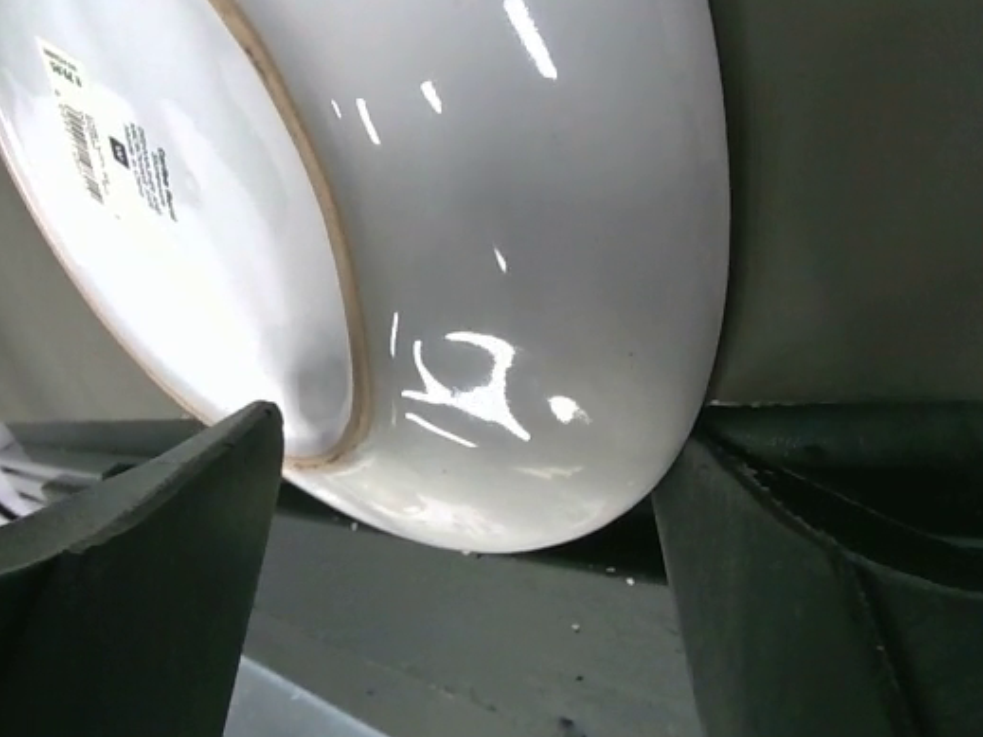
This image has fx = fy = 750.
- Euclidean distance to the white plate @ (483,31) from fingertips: 8.1 cm
